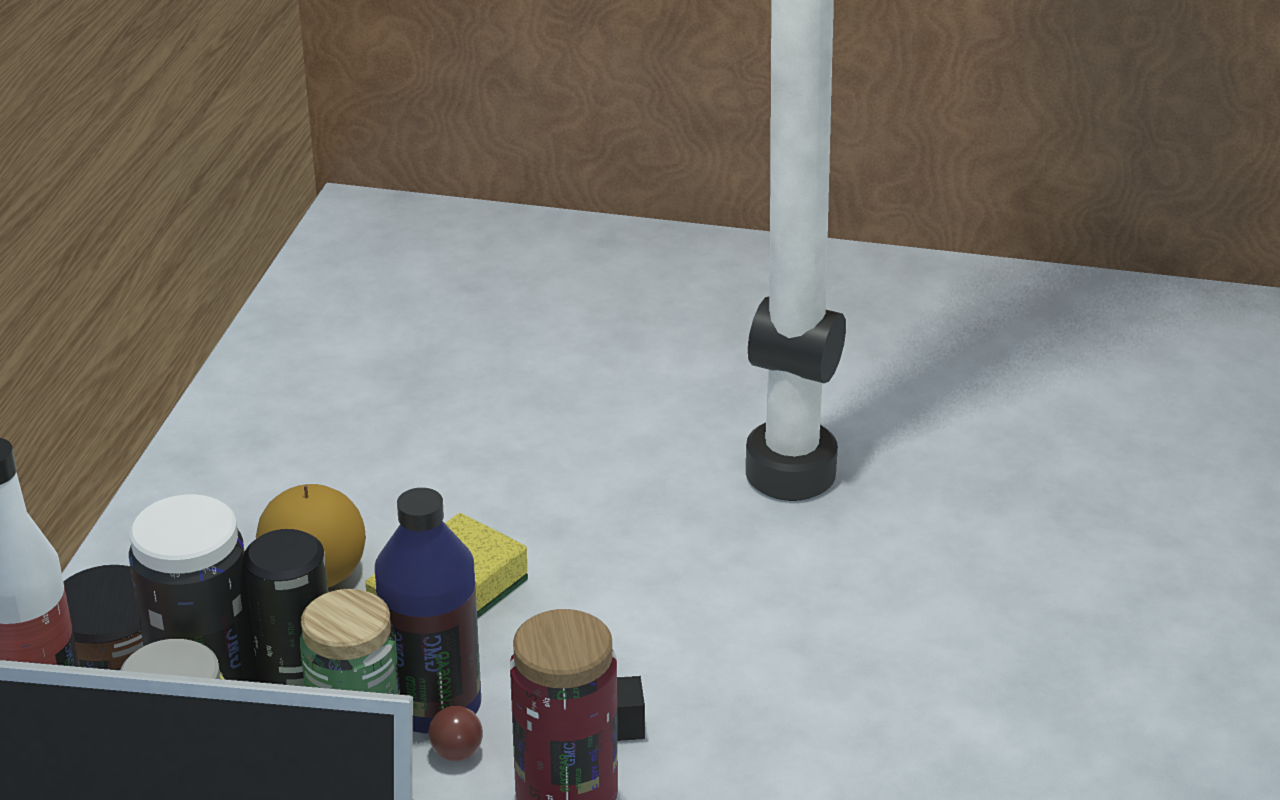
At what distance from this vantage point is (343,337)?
1.926m

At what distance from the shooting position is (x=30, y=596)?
1.434 m

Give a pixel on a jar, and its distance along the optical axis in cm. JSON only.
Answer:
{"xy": [564, 708], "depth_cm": 138.3}

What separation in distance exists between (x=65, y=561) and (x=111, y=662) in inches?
53.96

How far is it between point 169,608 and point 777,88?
539mm

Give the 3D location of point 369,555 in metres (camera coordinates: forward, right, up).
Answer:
(1.681, -0.203, -0.117)

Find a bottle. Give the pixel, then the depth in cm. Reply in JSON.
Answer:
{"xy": [431, 608], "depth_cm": 146.0}

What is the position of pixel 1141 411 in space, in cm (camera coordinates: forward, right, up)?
(183.5, 41.2, -0.9)

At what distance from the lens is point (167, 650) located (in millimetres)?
1446

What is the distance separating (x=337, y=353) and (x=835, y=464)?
1.480 ft

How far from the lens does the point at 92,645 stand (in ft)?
5.097

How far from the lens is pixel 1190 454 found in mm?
1786

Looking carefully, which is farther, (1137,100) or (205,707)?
(1137,100)

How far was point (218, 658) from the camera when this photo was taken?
1487 mm

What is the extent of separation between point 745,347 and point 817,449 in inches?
8.06

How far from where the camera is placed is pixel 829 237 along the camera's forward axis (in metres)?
2.063

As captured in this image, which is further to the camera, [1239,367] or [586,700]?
[1239,367]

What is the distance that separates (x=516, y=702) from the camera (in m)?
1.403
